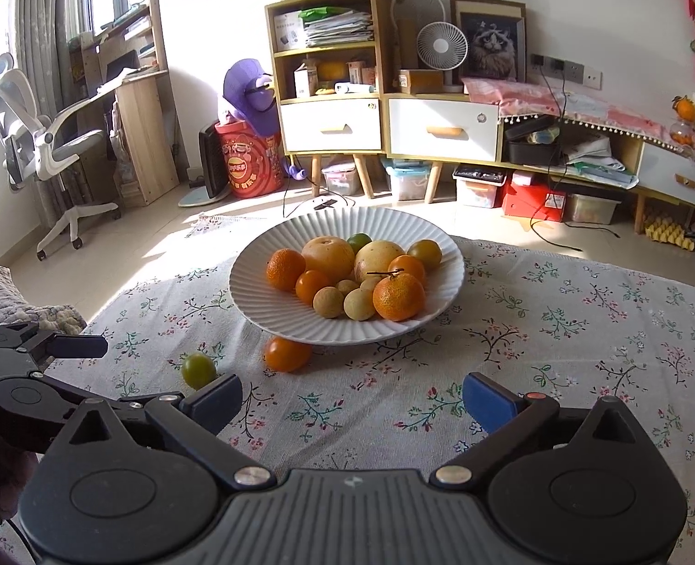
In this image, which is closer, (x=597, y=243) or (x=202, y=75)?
(x=597, y=243)

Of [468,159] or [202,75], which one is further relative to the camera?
[202,75]

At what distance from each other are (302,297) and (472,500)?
0.813 feet

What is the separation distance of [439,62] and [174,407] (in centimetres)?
122.8

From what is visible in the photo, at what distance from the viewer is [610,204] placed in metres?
0.96

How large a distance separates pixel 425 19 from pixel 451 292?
1187 mm

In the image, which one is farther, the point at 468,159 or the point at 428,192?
the point at 428,192

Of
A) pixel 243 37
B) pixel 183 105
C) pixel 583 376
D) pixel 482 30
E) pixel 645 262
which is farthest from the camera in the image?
pixel 183 105

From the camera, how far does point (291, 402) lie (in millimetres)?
232

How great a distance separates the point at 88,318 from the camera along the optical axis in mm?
868

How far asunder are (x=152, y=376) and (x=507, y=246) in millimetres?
387

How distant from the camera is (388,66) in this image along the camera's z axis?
3.175 feet

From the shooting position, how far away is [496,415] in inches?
3.73

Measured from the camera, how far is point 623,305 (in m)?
0.27

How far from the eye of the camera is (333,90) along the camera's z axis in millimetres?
1076

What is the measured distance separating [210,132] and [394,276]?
51.69 inches

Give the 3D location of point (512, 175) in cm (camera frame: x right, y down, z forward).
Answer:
(57.1, -38.0, 105.4)

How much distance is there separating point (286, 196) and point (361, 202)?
1.047 feet

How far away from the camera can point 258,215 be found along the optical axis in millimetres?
1247

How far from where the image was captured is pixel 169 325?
0.30 meters

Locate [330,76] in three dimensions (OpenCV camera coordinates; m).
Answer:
(-0.067, -0.766, 1.104)

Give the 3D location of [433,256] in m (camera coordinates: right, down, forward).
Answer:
(0.074, -0.022, 0.286)

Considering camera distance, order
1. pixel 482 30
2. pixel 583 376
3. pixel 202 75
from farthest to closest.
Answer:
pixel 202 75, pixel 482 30, pixel 583 376
